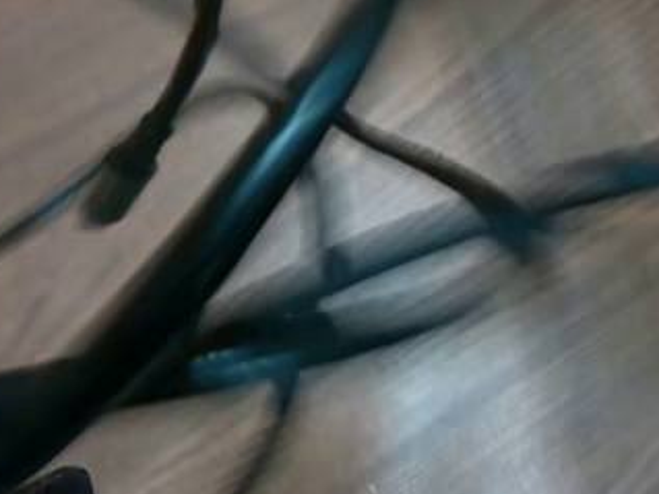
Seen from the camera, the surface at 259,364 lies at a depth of 41 centimeters.
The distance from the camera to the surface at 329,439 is 40 centimeters.
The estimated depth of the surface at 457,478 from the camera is 39 centimeters.
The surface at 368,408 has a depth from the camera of 40 centimeters.
